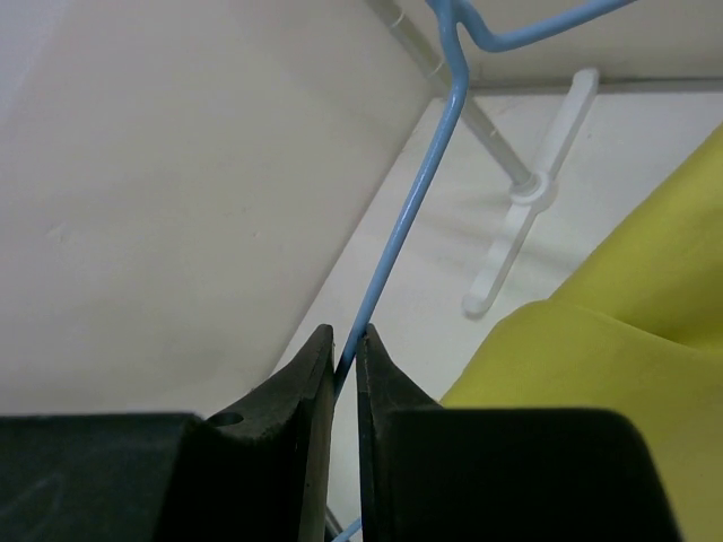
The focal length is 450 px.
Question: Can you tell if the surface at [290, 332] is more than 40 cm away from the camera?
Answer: yes

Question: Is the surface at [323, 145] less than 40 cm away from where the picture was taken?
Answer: no

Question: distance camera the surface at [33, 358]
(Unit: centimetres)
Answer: 67.6

